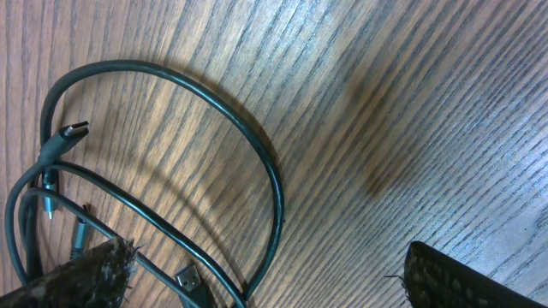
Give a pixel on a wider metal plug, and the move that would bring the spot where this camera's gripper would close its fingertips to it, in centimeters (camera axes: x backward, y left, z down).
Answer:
(190, 280), offset (-6.9, 4.8, 4.1)

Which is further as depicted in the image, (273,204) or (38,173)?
(38,173)

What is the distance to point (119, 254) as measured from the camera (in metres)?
0.087

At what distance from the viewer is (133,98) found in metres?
0.138

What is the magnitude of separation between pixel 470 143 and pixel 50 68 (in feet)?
0.661

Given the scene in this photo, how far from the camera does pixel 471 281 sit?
67 mm

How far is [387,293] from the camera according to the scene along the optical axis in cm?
13.4

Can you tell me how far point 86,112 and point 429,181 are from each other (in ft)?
0.564

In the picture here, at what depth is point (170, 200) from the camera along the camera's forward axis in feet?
0.502

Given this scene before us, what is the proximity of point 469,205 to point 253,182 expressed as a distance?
0.092m

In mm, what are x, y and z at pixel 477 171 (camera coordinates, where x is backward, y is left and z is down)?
(-106, -80, 7)

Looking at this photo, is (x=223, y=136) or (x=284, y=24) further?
(x=223, y=136)

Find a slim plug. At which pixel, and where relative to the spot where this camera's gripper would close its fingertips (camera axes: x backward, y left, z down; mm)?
(73,133), offset (-34, 93, -44)

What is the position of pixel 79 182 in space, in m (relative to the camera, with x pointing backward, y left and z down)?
(-0.169, 0.118, 0.018)

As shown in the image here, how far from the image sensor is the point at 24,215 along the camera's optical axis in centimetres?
18.4

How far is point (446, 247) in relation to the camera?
119 millimetres

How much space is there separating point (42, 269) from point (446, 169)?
27.7 centimetres

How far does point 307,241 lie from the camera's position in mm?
137
